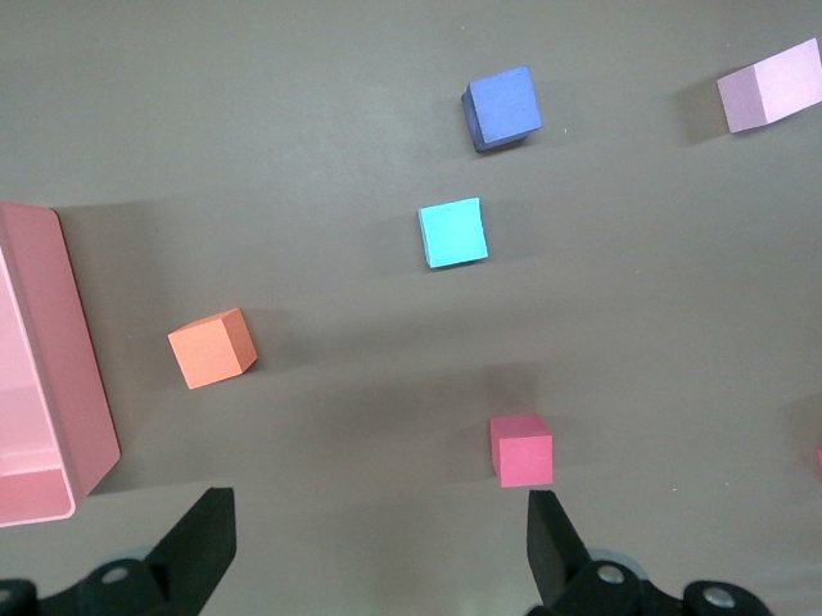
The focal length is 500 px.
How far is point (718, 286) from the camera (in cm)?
57.6
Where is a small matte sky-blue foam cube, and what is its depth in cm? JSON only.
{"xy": [452, 225], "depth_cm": 49.7}
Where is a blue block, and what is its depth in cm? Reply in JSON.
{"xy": [501, 108], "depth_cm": 47.2}
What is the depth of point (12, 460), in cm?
59.3
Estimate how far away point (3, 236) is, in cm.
44.9
